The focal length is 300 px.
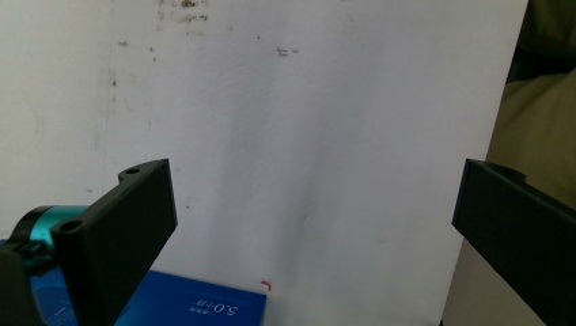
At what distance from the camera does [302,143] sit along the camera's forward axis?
9.06 inches

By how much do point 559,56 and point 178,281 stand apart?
1.699 feet

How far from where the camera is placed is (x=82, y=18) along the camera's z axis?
0.757 ft

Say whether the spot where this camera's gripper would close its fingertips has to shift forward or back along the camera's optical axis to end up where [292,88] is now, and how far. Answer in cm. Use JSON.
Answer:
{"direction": "forward", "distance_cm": 11.1}

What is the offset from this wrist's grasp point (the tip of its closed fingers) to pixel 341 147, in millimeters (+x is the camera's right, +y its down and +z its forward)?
(32, -20, 115)

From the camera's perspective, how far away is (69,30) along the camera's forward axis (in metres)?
0.233

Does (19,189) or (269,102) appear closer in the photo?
(269,102)

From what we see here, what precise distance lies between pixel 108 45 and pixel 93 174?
107 millimetres

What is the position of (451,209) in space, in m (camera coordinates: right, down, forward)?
(0.127, 0.036, 0.228)

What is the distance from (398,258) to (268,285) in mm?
110

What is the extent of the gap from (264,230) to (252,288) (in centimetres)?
5.4

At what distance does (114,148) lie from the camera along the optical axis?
24.4 centimetres

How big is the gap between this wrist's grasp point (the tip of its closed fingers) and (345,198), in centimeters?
12.7

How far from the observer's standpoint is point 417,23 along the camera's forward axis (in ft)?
0.692

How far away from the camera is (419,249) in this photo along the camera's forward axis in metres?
0.235

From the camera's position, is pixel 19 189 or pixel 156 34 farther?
pixel 19 189

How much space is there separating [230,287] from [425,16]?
0.859 feet

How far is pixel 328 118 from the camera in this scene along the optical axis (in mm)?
226

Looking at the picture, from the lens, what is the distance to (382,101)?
8.69 inches

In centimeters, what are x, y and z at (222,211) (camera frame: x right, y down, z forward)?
(-5.5, 4.0, 24.4)

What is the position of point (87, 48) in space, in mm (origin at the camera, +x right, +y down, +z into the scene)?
(-160, -92, 234)

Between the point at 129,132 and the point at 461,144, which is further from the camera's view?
the point at 129,132

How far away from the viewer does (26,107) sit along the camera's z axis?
246 mm

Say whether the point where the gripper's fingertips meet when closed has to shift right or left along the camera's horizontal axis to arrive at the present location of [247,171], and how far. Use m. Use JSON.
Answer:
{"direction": "left", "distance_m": 0.042}

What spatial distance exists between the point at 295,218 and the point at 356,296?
84mm
